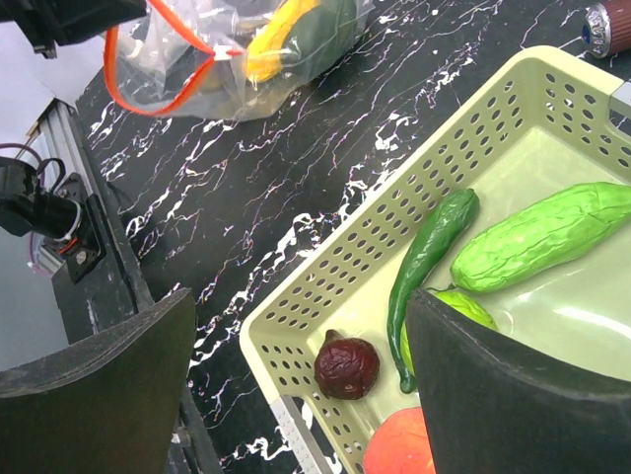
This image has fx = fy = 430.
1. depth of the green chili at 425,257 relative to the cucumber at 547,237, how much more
2 inches
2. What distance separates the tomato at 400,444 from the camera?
10 inches
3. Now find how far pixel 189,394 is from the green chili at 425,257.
11 inches
